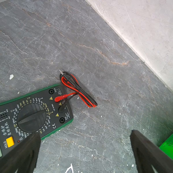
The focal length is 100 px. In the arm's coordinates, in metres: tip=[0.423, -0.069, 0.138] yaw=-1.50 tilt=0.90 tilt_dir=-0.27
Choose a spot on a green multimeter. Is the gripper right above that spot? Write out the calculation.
Green multimeter: at (10, 124)
Going straight down, the gripper lands at: (63, 129)
Error right in the picture: about -0.087 m
Error up in the picture: about 0.010 m
Picture right, in the arm's axes = (cos(yaw), sin(yaw)) = (cos(-1.50), sin(-1.50)) = (0.071, -0.997)
Picture up, in the arm's axes = (-sin(yaw), cos(yaw)) = (0.997, 0.071)
Move = error right * picture right + error up * picture up = -0.087 * (0.071, -0.997) + 0.010 * (0.997, 0.071) = (0.004, 0.087) m
New position = tip + move = (0.423, -0.069) + (0.004, 0.087) = (0.427, 0.018) m
Distance to move = sqrt(0.004^2 + 0.087^2) = 0.087 m
Lined up (within 0.02 m)? 0.087 >= 0.02, so no
